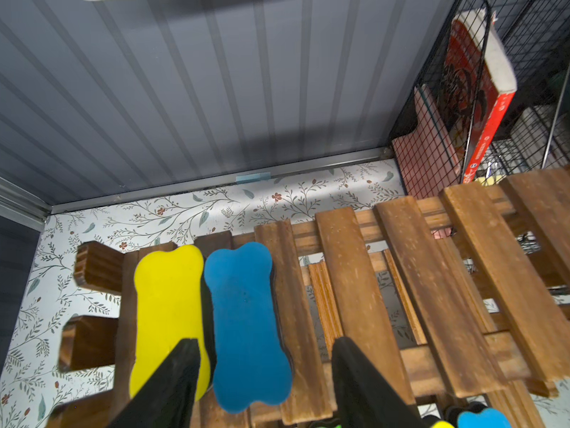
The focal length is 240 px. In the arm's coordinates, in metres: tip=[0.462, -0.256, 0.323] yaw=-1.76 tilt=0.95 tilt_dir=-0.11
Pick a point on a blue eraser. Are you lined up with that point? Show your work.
Blue eraser: pixel (246, 326)
Spot straight below the gripper: (266, 349)
Error right in the image ≈ -0.010 m
Error up in the image ≈ 0.008 m
Image right, in the arm's axes = (cos(yaw), sin(yaw)) = (cos(-1.76), sin(-1.76)) = (-0.188, -0.982)
Image up, in the arm's axes = (-sin(yaw), cos(yaw)) = (0.982, -0.188)
Move = error right × image right + error up × image up = -0.010 × (-0.188, -0.982) + 0.008 × (0.982, -0.188) = (0.010, 0.008) m
New position = tip + move = (0.462, -0.256) + (0.010, 0.008) = (0.472, -0.248) m
Length of the move = √(0.010² + 0.008²) = 0.013 m
Lined up (within 0.02 m)? 0.013 < 0.02, so yes
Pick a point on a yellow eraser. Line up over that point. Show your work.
Yellow eraser: pixel (165, 315)
Spot straight below the gripper: (266, 349)
Error right in the image ≈ -0.053 m
Error up in the image ≈ 0.014 m
Image right, in the arm's axes = (cos(yaw), sin(yaw)) = (cos(-1.76), sin(-1.76)) = (-0.188, -0.982)
Image up, in the arm's axes = (-sin(yaw), cos(yaw)) = (0.982, -0.188)
Move = error right × image right + error up × image up = -0.053 × (-0.188, -0.982) + 0.014 × (0.982, -0.188) = (0.024, 0.049) m
New position = tip + move = (0.462, -0.256) + (0.024, 0.049) = (0.486, -0.207) m
Length of the move = √(0.024² + 0.049²) = 0.055 m
Already lined up (within 0.02 m)? 0.055 ≥ 0.02, so no
